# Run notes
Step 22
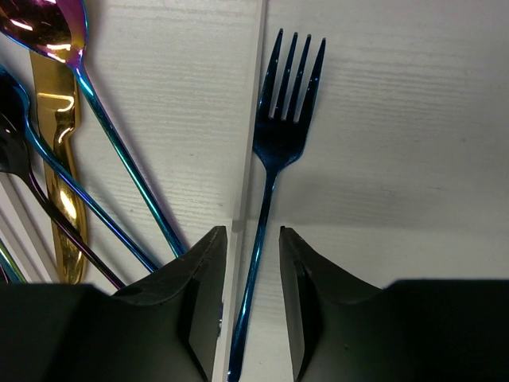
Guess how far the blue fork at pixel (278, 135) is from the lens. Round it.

About 6 inches.

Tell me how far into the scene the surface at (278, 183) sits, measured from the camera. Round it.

About 6 inches.

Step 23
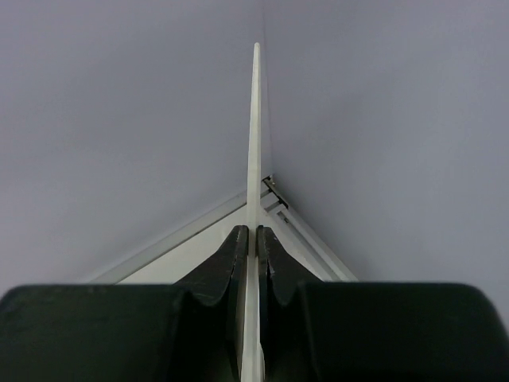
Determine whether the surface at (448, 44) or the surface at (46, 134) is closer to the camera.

The surface at (448, 44).

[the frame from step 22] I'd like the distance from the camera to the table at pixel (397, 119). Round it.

About 5 inches.

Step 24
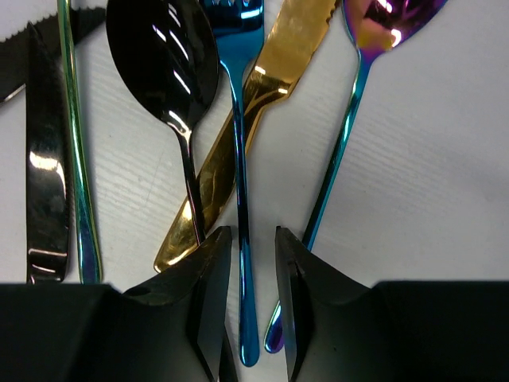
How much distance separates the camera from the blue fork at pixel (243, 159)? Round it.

About 5 inches.

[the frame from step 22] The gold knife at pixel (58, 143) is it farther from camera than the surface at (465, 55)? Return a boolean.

True

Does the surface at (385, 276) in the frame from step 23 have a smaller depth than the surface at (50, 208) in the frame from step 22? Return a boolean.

False

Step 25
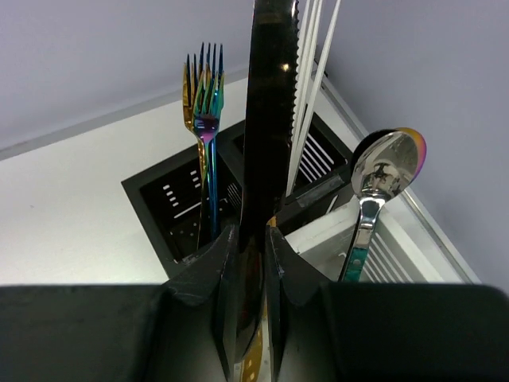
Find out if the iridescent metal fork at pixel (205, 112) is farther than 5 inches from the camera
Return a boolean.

True

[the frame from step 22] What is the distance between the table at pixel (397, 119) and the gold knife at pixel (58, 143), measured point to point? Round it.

About 6 inches.

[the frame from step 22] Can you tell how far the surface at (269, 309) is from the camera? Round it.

About 7 inches.

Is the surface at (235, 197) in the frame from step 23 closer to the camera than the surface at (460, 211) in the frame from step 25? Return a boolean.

False

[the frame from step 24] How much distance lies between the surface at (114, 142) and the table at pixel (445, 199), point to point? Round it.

About 6 inches.

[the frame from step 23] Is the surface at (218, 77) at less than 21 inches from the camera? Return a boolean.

True

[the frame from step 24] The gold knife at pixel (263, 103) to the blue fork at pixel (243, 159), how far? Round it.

About 1 inch.

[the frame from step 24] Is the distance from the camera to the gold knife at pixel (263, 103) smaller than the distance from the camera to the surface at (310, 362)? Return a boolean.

False

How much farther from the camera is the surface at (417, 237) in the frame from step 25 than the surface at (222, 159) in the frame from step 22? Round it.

9 inches.

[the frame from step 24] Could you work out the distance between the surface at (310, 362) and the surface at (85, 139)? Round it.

About 5 inches.

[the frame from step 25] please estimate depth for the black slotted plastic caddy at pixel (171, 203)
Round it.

About 12 inches.

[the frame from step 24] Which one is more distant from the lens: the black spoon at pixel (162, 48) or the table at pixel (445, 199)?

The table.

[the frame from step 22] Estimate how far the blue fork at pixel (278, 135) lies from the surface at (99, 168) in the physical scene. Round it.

About 4 inches.

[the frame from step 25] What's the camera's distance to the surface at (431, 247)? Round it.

About 15 inches.

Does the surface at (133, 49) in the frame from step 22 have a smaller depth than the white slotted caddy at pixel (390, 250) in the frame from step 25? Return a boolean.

True

